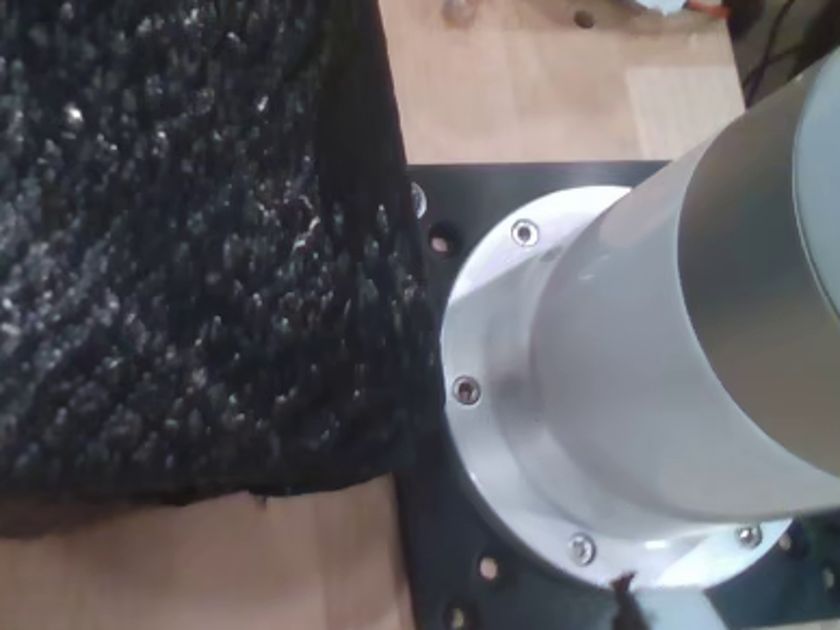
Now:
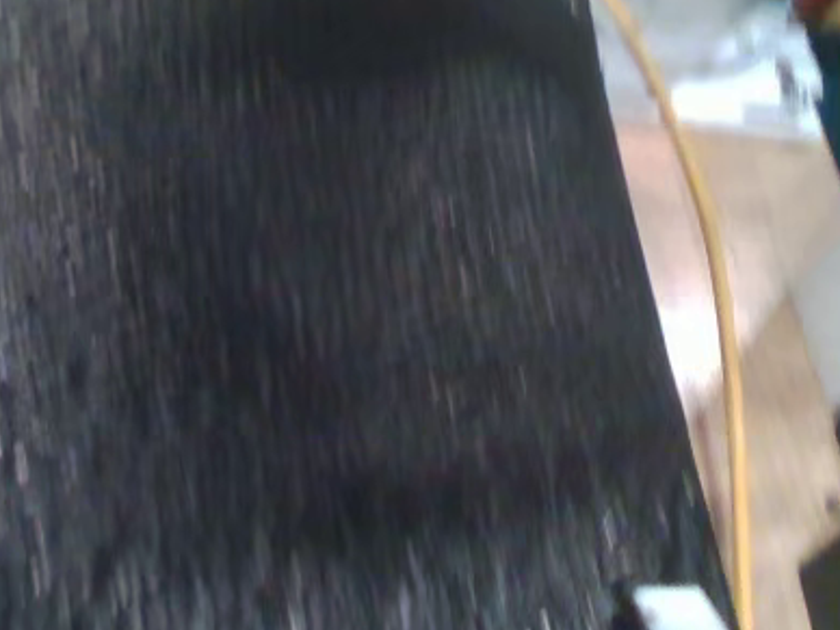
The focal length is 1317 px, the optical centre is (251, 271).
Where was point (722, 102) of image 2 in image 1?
out of view
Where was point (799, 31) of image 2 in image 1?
out of view
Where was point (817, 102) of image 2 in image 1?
out of view
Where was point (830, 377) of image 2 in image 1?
out of view
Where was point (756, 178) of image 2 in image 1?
out of view
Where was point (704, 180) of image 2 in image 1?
out of view
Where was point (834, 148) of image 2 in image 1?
out of view
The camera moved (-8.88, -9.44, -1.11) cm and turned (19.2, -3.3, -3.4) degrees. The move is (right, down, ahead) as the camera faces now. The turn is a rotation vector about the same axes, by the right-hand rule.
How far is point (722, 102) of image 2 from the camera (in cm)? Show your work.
In image 1: out of view, so can't triangulate
Estimated depth ≈ 64.5 cm
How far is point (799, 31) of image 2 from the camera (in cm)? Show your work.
In image 1: out of view, so can't triangulate
Estimated depth ≈ 68.7 cm
